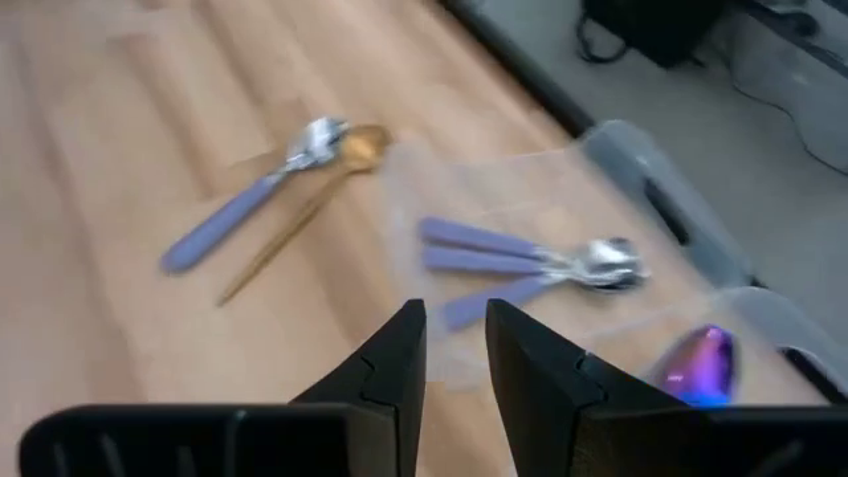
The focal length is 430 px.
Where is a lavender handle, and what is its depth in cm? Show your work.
Position in the image: (437, 229)
Endpoints: (418, 226), (537, 248)
Apparent size = √((537 - 418)² + (248 - 226)²) = 121 px
True size ≈ 8.7 cm
Depth = focal length × true size / apparent size = 430 × 8.7 / 121 = 30.9 cm
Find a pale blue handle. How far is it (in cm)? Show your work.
Position in the image: (187, 252)
Endpoints: (165, 269), (277, 180)
Apparent size = √((277 - 165)² + (269 - 180)²) = 143 px
True size ≈ 9.2 cm
Depth = focal length × true size / apparent size = 430 × 9.2 / 143 = 27.7 cm
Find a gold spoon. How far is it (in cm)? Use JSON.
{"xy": [366, 139], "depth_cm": 33.2}
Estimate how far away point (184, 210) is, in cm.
28.9
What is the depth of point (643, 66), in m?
2.034
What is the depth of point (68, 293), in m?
0.245
